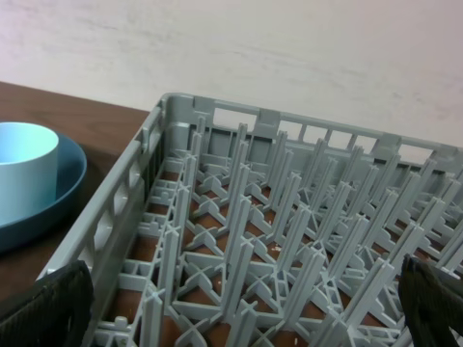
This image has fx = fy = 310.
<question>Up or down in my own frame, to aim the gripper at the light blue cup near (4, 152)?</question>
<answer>down</answer>
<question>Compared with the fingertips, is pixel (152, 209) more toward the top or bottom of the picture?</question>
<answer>Top.</answer>
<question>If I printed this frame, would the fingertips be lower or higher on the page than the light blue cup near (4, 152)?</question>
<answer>Lower.</answer>
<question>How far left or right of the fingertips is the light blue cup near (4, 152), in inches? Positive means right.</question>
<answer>-8.7</answer>
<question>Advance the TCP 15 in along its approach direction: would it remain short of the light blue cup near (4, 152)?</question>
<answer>No.</answer>
